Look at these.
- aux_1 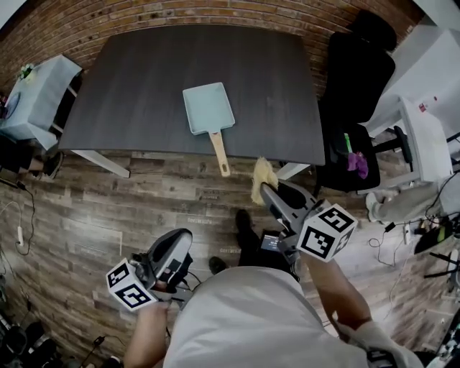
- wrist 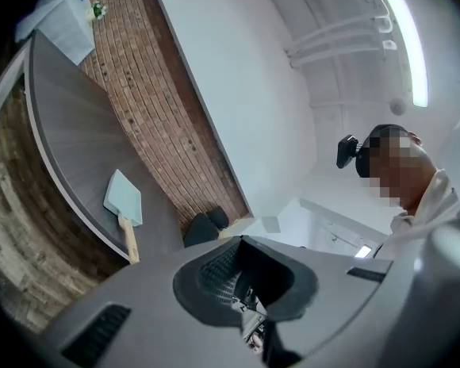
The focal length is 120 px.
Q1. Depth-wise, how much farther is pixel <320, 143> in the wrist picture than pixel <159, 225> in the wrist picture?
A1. 1.09 m

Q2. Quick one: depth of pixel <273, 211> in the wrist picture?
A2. 1.45 m

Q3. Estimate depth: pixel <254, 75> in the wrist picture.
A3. 0.92 m

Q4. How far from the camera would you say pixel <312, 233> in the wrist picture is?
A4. 2.94 m

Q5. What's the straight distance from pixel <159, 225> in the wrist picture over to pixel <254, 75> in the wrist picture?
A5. 1.47 m

